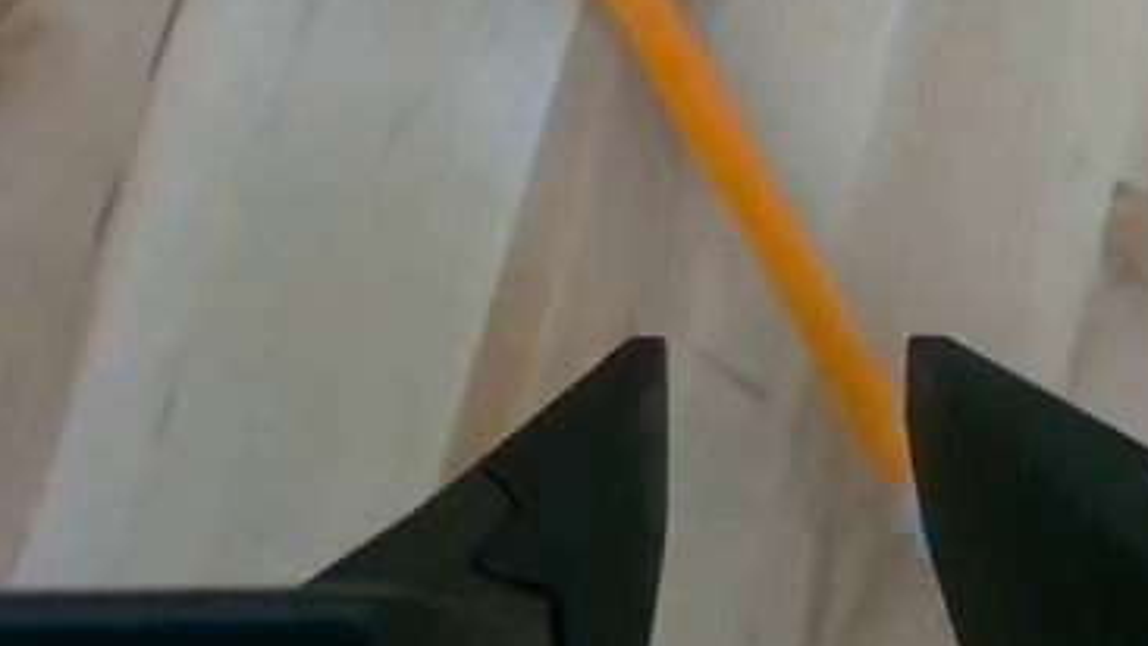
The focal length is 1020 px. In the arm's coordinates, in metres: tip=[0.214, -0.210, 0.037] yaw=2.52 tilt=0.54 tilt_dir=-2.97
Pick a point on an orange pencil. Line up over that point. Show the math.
Orange pencil: pixel (660, 23)
Spot straight below the gripper: (677, 350)
Error right in the picture ≈ -0.003 m
Error up in the picture ≈ 0.044 m
Picture right, in the arm's axes = (cos(yaw), sin(yaw)) = (cos(2.52), sin(2.52)) = (-0.813, 0.582)
Picture up, in the arm's axes = (-sin(yaw), cos(yaw)) = (-0.582, -0.813)
Move = error right · picture right + error up · picture up = -0.003 · (-0.813, 0.582) + 0.044 · (-0.582, -0.813) = (-0.023, -0.038) m
New position = tip + move = (0.214, -0.210) + (-0.023, -0.038) = (0.191, -0.248) m
Distance to move = √((-0.023)² + (-0.038)²) = 0.044 m
Lined up before the move (within 0.02 m)? 0.044 ≥ 0.02, so no
